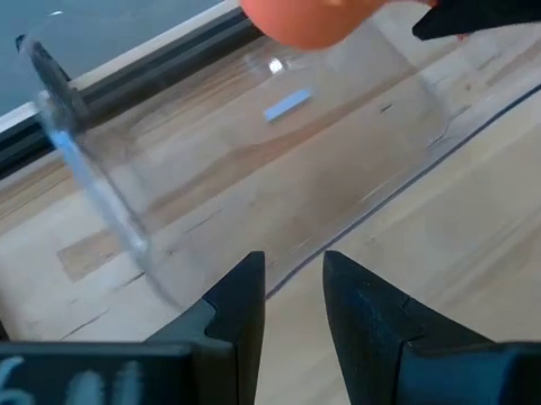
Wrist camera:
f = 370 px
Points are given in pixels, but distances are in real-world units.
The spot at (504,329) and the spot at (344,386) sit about twelve centimetres from each other.
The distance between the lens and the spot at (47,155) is twenty-seven centimetres.
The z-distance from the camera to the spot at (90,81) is twenty-six centimetres.
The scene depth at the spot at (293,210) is twenty-seven centimetres.
